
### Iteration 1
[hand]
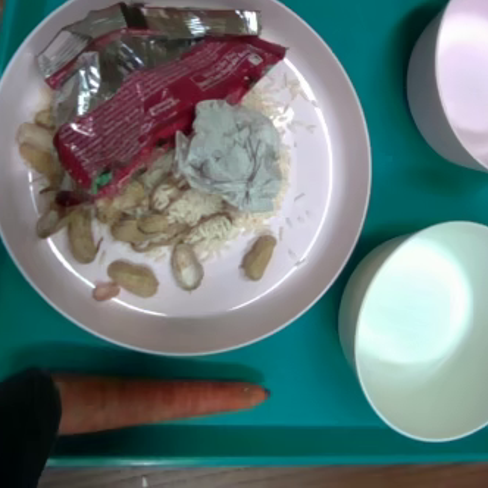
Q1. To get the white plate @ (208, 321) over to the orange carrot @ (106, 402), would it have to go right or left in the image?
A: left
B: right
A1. A

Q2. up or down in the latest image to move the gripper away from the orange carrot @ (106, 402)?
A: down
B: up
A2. B

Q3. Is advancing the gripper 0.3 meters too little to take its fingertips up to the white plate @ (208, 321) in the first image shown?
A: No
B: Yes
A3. A


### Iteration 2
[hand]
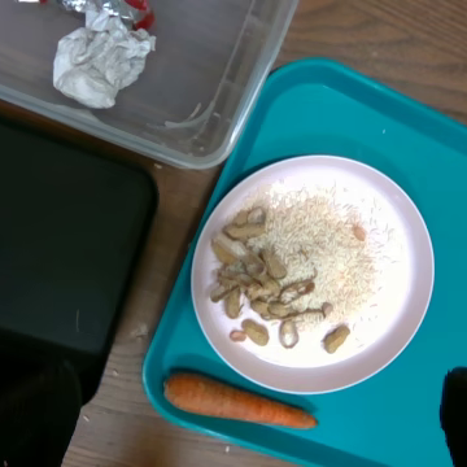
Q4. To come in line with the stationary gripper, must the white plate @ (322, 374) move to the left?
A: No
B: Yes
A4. B

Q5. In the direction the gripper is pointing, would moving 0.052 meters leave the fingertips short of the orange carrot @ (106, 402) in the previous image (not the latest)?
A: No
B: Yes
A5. B

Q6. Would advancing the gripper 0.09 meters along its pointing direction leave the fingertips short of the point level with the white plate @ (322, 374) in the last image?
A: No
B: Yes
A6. B

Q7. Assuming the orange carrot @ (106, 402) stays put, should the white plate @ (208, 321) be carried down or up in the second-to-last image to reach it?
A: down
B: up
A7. A

